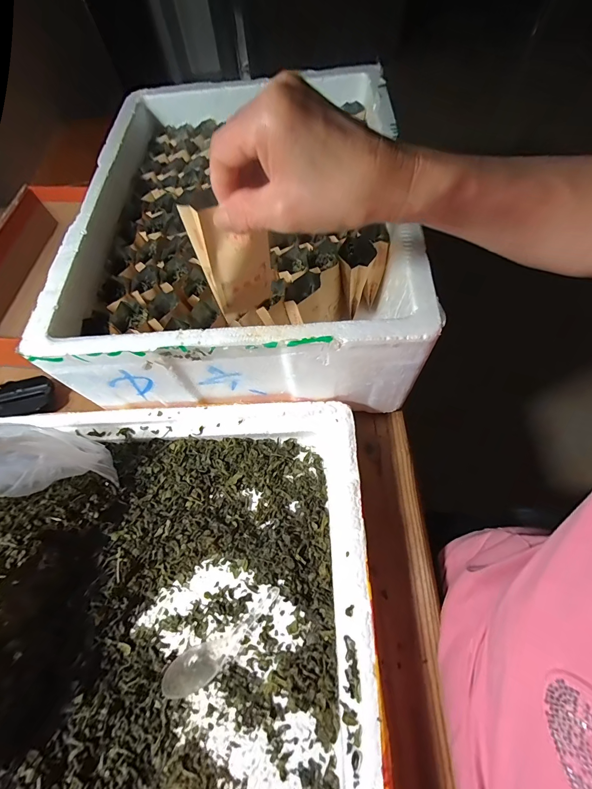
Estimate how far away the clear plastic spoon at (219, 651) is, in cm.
29.6
